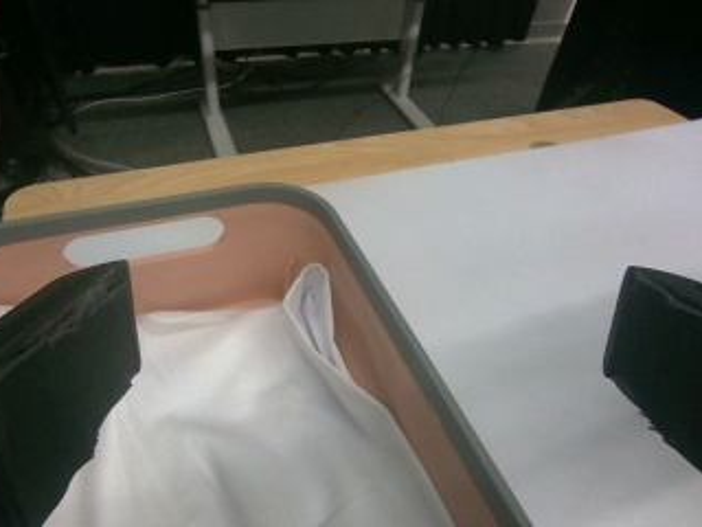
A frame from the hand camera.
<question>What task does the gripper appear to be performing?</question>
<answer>Apparently handling white fabric in a container</answer>
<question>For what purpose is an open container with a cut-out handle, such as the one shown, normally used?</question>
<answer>Holding and carrying items</answer>
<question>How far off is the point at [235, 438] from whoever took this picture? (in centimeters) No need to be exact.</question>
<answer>Around 23 cm.</answer>
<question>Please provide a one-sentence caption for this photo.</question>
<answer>Two dark gripper fingers are positioned over a grey-rimmed, salmon-coloured container holding white fabric on a table.</answer>
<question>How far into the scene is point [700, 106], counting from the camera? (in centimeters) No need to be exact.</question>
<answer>I'd say 116 cm.</answer>
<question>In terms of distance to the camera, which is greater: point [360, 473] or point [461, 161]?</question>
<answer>Point [461, 161], it's more distant.</answer>
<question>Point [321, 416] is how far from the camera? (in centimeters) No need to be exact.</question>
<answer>25 cm from the camera.</answer>
